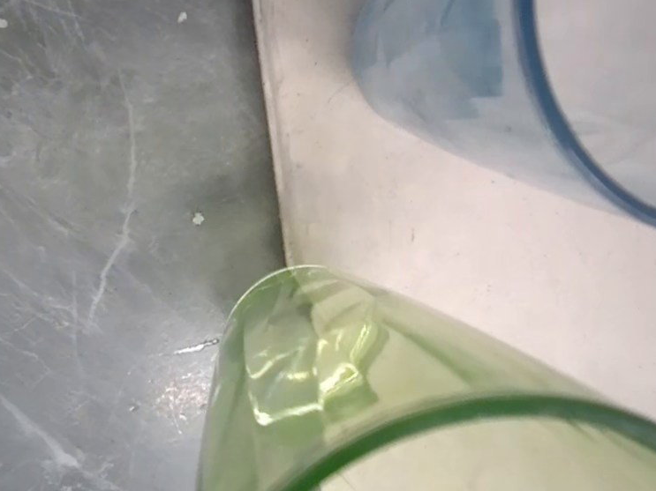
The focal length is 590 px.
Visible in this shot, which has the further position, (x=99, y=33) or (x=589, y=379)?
(x=589, y=379)

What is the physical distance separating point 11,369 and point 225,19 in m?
0.160

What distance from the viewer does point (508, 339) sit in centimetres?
27.4

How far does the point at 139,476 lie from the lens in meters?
0.252

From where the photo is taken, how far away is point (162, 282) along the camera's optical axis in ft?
0.779

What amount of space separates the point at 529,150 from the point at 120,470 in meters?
0.212

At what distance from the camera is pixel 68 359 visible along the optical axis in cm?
23.5

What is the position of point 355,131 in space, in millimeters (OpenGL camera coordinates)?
(8, 42, -239)

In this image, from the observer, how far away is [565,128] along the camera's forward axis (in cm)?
10.5

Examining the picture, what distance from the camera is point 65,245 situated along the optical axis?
22.5 centimetres

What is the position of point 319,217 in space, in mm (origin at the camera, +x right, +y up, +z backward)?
(-6, 11, -244)

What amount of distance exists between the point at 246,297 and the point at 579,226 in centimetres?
13.9

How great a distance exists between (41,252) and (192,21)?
10.5 cm

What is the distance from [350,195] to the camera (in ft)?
0.803

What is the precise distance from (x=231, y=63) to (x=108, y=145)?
57mm

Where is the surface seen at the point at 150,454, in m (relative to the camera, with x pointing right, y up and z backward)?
(-0.078, -0.085, -0.252)

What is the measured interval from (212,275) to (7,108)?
0.336 ft

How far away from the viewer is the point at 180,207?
9.16 inches

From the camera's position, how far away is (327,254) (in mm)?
248
